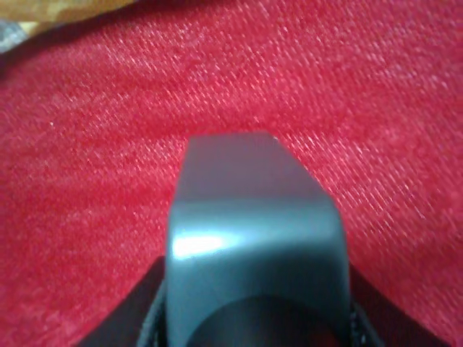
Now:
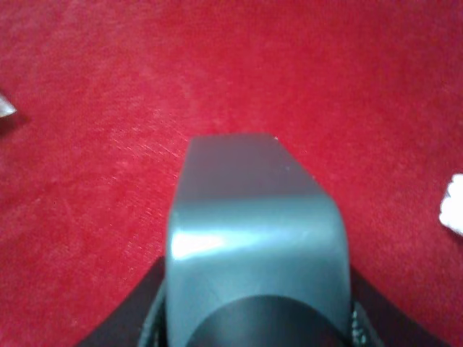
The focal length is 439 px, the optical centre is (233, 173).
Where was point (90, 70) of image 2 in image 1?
out of view
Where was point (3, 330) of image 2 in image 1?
[88, 315]
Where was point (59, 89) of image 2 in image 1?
out of view
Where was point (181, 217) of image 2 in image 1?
moved
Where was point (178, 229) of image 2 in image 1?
moved
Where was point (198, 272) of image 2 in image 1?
moved
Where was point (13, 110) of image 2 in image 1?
out of view
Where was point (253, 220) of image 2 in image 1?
moved
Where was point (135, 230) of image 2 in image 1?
[366, 241]
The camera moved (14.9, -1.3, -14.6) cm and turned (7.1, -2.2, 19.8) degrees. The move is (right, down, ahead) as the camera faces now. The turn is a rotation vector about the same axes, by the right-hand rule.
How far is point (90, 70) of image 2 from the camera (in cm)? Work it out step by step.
Match in image 1: out of view, so can't triangulate
Depth ~ 31.5 cm
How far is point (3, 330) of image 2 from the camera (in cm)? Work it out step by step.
Match in image 1: (88, 315)
Lens distortion: small
Corrected for the turn = (88, 315) rotated by (-7.1, 2.2, -19.8) degrees = (167, 416)
Disparity in x = 167 - 3 = 164 px
Pixels from centre = 167 - 233 = -66 px
Depth = (focal length * move right - pixels from centre * move ahead) / disparity = (439 * 14.9 - (-66) * (-14.6)) / 164 = (6541.1 - 963.6) / 164 = 5577.5 / 164 = 34.0 cm
